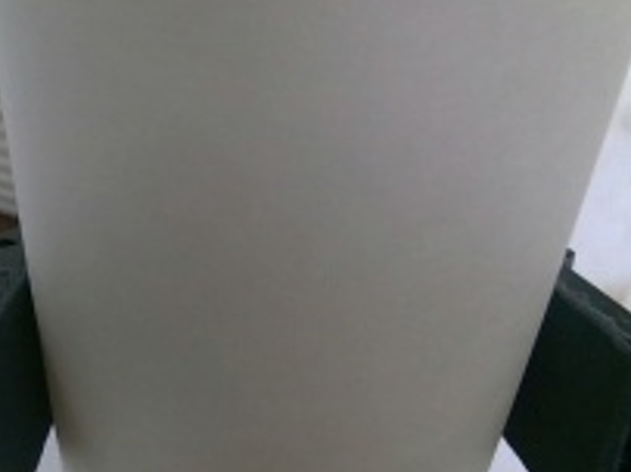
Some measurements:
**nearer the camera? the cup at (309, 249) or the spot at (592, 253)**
The cup at (309, 249).

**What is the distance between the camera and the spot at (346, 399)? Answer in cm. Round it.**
6 cm.

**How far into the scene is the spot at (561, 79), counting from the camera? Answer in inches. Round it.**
2 in.

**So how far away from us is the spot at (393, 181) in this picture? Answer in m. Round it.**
0.05 m.

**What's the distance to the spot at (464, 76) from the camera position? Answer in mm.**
51 mm.

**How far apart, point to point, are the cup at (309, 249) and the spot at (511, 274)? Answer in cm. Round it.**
2 cm.

